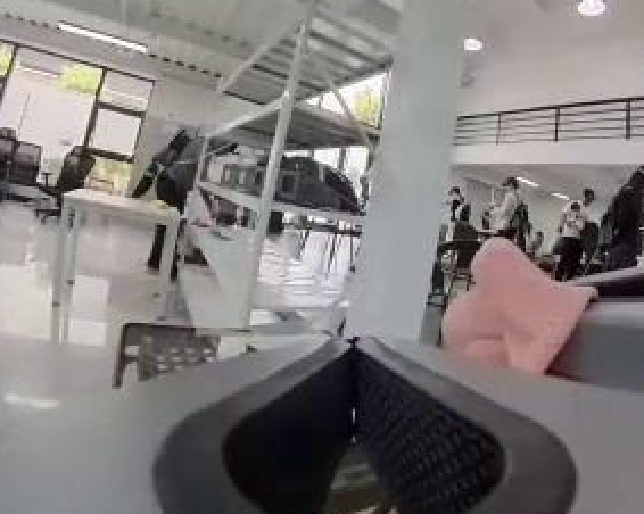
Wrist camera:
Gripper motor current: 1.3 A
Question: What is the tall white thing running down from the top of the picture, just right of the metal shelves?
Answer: A pillar

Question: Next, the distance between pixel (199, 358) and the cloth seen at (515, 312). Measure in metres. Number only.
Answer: 0.85

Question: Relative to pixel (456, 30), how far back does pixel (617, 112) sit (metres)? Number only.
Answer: 3.11

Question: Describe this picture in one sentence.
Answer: A gripper with dark textured fingers is in the foreground of a bright, white-walled room with metal shelving, a pillar, tables, chairs and several people in the background.

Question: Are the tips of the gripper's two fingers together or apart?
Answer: Together

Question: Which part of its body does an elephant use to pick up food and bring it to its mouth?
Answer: An elephant uses its trunk to pick up food and bring it to its mouth.

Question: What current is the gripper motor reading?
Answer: The gripper motor current is 1.3 A.

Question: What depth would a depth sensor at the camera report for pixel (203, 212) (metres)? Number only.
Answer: 3.03

